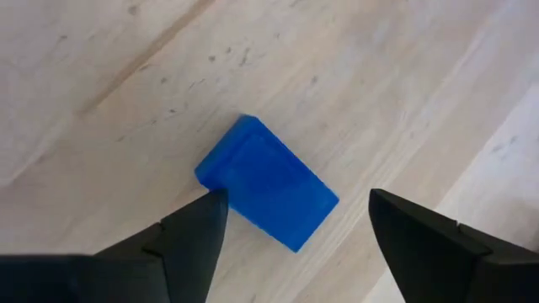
lateral gap from the gripper to the small flat blue block at x=269, y=183 (centimeters) ... left 1
sensor-to-small flat blue block at x=269, y=183 distance (centimeters) ... 12
